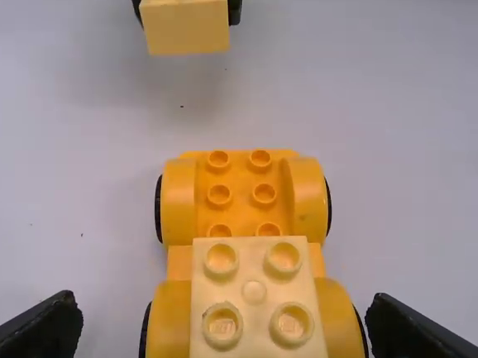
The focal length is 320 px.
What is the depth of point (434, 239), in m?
0.13
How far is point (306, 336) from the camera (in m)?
0.07
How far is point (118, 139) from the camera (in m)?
0.16
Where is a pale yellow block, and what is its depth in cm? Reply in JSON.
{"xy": [256, 334], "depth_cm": 7.4}
